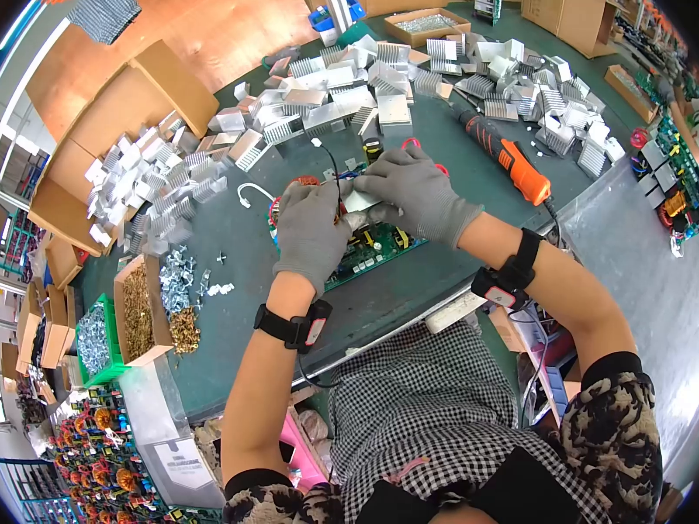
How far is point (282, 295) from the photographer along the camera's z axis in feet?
0.86

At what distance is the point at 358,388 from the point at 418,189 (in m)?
0.41

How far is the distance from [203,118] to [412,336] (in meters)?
0.72

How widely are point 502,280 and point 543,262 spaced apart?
0.202ft

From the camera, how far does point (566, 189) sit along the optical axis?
35.8 cm

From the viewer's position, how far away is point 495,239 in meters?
0.25

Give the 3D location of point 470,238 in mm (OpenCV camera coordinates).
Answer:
(126, -25, 258)

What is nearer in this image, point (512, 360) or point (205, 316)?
point (205, 316)

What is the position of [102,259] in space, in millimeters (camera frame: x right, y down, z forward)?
(-749, -15, 559)

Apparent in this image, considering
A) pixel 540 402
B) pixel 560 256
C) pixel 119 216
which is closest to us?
pixel 560 256

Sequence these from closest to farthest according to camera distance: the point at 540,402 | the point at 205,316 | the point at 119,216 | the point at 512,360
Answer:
the point at 205,316 < the point at 119,216 < the point at 540,402 < the point at 512,360

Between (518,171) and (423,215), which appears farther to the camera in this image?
(518,171)

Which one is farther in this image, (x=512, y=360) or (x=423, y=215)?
(x=512, y=360)

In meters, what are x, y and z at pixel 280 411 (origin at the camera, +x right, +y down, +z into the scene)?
(-0.074, 0.160, 0.250)

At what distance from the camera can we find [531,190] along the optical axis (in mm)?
327

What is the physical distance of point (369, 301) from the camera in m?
0.37

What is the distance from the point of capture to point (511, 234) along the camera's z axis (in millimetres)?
247

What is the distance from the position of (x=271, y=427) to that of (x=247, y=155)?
1.397ft

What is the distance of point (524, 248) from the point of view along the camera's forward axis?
234 millimetres

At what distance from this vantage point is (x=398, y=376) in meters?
0.49

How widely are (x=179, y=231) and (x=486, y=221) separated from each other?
53.1 cm

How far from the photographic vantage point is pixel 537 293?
23.4 cm

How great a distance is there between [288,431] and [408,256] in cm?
69.6
